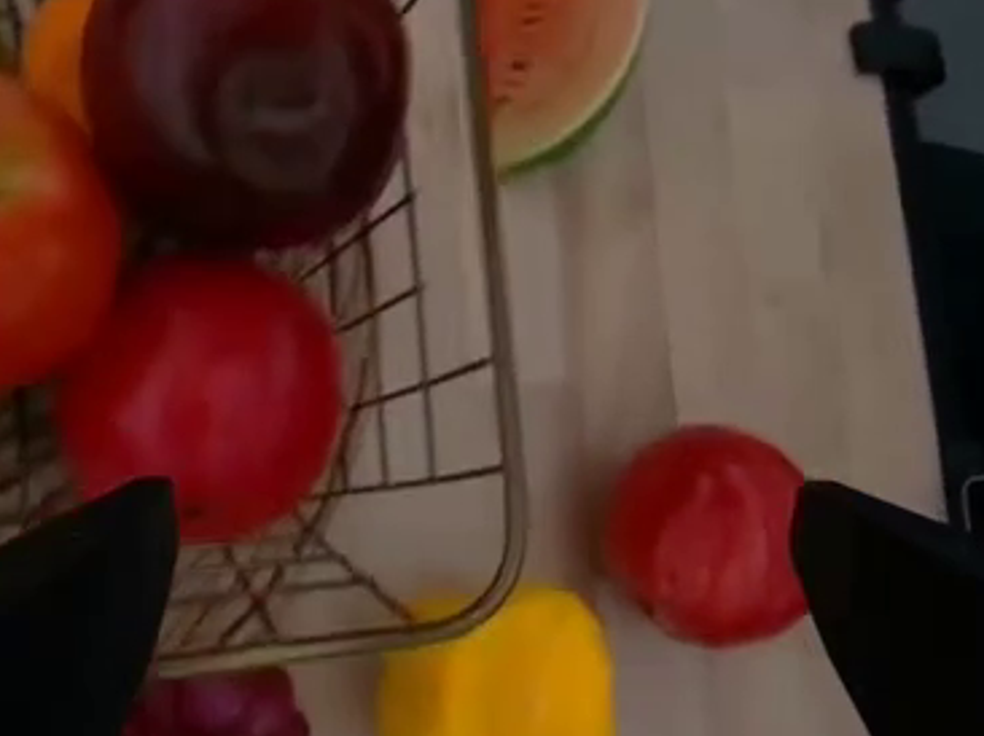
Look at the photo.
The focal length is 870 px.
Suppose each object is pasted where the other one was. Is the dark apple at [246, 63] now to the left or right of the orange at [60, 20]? Left.
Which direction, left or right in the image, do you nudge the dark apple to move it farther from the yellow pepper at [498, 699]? Left.
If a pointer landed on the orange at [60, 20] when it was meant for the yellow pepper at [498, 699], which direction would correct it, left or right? Right.
